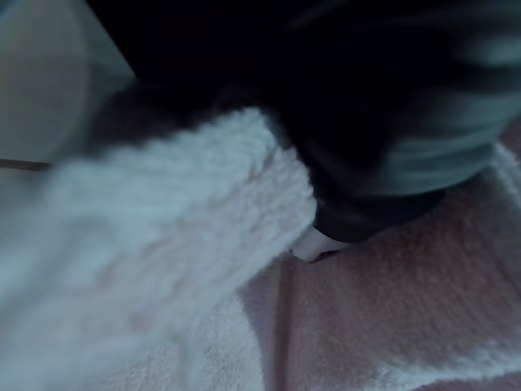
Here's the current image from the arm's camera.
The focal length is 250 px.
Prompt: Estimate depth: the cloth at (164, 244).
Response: about 3.2 inches

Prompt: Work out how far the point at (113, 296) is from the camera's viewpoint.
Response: about 3.0 inches

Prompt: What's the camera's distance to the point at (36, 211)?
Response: about 3.1 inches

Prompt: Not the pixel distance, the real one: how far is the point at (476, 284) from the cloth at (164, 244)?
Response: about 4.0 inches

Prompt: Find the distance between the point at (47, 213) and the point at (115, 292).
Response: about 1.3 inches

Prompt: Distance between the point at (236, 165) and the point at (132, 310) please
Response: about 2.3 inches

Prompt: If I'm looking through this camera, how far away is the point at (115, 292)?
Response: about 3.0 inches

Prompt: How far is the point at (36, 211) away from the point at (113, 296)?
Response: about 1.4 inches

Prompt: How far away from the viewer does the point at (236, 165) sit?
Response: about 3.5 inches

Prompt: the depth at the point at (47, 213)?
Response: about 3.1 inches

